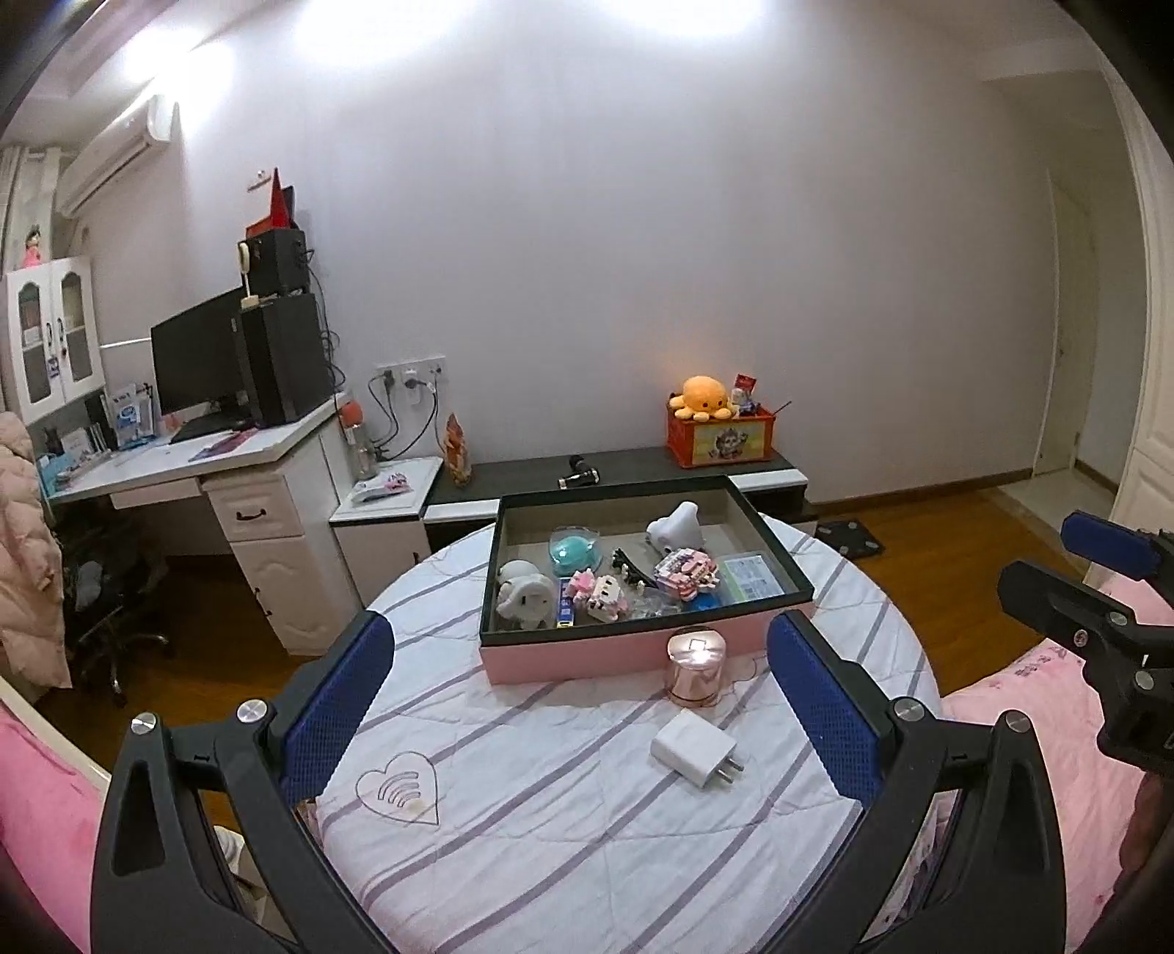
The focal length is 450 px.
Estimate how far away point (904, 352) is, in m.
1.533
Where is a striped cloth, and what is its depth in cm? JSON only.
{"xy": [486, 820], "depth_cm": 23.5}
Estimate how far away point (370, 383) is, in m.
1.424
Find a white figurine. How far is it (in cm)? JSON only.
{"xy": [679, 531], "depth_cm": 46.2}
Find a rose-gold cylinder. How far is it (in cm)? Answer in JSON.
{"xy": [695, 650], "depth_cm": 31.3}
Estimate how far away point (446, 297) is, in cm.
134.1
